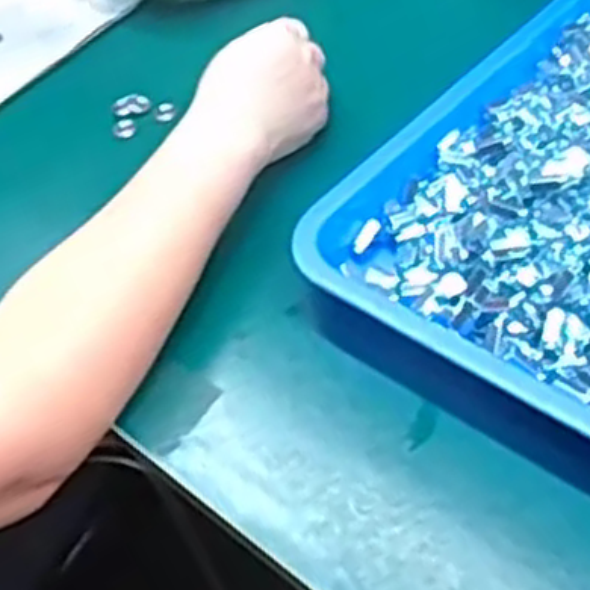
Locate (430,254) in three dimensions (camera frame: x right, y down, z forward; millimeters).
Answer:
(77, -23, 618)

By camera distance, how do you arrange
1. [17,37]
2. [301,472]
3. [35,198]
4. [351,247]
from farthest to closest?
[17,37] > [35,198] > [351,247] > [301,472]

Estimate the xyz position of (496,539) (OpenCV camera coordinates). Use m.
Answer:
(0.099, 0.118, 0.532)

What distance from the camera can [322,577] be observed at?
20.44 inches

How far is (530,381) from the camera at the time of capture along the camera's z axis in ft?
1.751

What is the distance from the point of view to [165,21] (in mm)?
850

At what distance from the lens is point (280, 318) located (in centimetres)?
62.8

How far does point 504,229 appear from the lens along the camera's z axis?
597mm

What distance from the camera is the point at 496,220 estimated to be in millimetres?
603

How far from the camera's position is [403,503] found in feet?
1.800

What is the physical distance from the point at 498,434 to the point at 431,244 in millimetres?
128

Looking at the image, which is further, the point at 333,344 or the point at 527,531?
the point at 333,344

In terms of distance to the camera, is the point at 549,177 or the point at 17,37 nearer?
the point at 549,177

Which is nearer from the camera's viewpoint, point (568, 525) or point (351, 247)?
point (568, 525)

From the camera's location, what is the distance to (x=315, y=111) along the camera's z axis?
700mm

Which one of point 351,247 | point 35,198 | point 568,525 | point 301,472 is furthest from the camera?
point 35,198

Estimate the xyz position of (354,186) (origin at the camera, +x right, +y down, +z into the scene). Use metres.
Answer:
(0.037, -0.066, 0.661)

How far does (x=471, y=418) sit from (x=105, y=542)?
2.268ft

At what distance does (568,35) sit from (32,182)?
0.376 meters

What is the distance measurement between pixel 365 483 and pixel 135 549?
0.655m

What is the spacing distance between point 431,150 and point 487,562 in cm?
26.7

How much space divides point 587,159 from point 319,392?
0.199 meters

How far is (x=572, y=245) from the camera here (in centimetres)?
57.7
